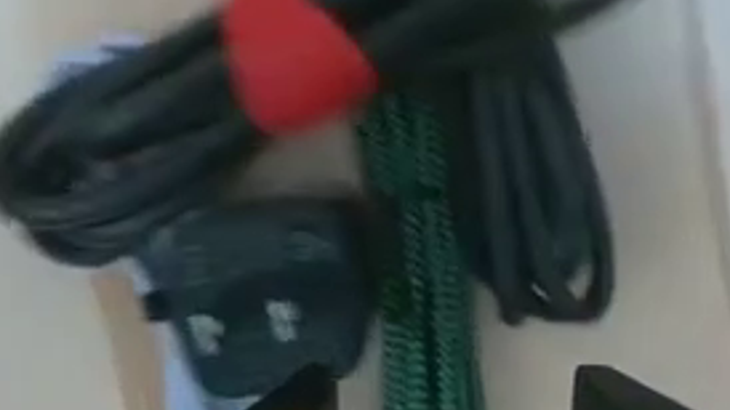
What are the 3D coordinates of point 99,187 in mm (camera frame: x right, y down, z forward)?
(-43, -3, 141)

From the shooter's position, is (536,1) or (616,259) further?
(616,259)

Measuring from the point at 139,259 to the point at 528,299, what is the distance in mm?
70

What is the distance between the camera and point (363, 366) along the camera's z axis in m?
0.183

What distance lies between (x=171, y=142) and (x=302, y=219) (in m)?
0.024

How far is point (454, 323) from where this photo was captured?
0.168 m

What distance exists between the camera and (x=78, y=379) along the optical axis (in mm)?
188

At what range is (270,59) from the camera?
131 mm

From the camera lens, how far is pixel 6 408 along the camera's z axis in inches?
7.48

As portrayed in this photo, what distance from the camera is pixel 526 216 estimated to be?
0.153m

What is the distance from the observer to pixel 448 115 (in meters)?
0.159

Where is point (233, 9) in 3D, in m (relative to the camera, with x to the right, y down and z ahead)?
(-0.021, -0.031, 0.138)

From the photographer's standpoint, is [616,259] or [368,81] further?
[616,259]

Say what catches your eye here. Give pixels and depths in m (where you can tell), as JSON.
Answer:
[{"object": "black plug", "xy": [257, 310], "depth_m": 0.139}, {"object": "red strap", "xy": [291, 38], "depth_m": 0.131}, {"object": "green braided cable", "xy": [440, 376]}]

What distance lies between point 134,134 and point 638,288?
10.5cm

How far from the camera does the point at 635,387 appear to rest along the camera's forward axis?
0.324 ft

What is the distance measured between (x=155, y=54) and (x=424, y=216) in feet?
0.188
